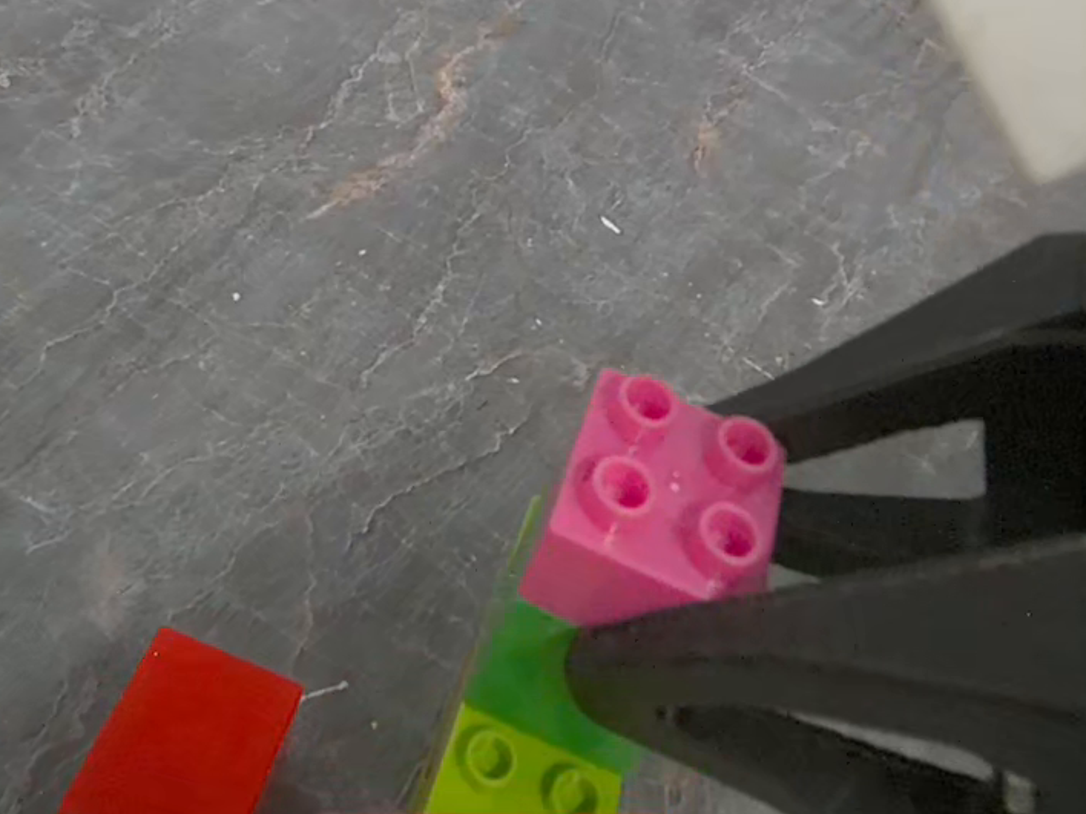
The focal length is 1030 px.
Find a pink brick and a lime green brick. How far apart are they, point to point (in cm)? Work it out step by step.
Pink brick: pixel (661, 531), depth ≈ 14.7 cm
Lime green brick: pixel (508, 773), depth ≈ 16.4 cm
Difference across the image ≈ 4.4 cm
Depth difference = 16.4 − 14.7 = 1.7 cm
Total distance = √(difference across the image² + depth difference²) = √(4.4² + 1.7²) = 4.7 cm
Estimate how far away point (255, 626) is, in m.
0.249
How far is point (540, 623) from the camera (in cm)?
16.0
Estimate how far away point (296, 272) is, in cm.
32.8
